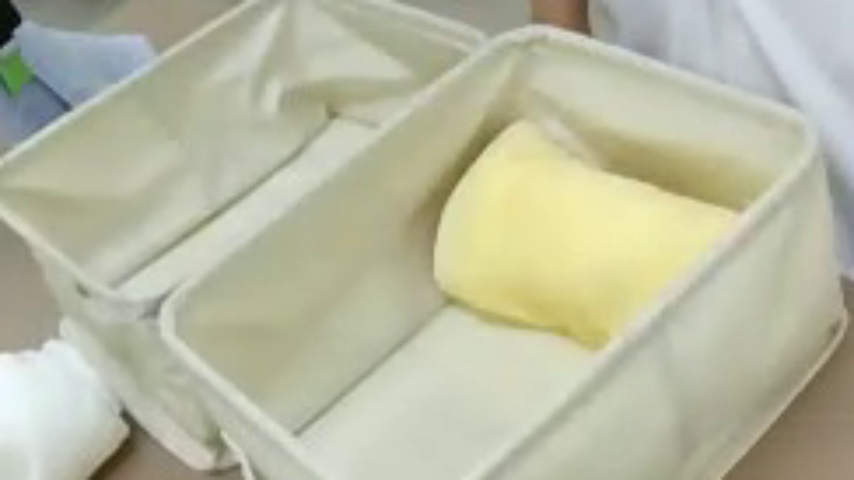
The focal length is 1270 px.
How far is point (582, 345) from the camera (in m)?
0.682
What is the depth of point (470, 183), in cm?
69.1
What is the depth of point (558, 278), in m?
0.647
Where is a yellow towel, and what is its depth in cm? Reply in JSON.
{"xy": [561, 243], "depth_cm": 64.2}
